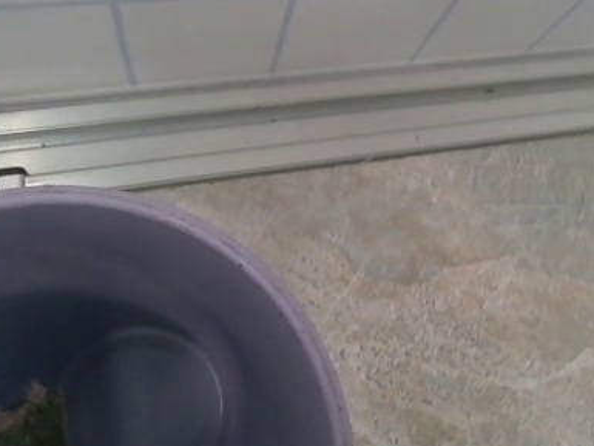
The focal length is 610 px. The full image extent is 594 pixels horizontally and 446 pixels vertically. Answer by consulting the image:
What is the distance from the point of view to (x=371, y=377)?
0.222m

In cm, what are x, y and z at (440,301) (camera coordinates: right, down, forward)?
(5.5, 3.0, 23.2)

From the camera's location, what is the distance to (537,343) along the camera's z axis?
23.4cm

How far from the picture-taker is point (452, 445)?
0.220 m

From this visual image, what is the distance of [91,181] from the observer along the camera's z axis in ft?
0.742

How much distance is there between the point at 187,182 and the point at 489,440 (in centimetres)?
14.8

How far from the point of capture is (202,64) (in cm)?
25.7

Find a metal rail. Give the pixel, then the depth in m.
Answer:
(297, 119), 0.260 m

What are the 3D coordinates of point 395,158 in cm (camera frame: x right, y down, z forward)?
(4.0, -2.6, 24.4)

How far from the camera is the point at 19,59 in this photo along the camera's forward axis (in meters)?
0.226

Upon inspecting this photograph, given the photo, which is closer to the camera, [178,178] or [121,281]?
[121,281]

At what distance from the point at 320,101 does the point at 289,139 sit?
0.038 m

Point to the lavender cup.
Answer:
[71, 391]

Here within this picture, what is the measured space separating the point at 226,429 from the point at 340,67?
175 mm

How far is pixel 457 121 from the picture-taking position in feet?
0.888

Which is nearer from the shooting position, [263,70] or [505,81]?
[263,70]

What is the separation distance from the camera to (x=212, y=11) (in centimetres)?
22.0

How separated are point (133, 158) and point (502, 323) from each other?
0.155 meters
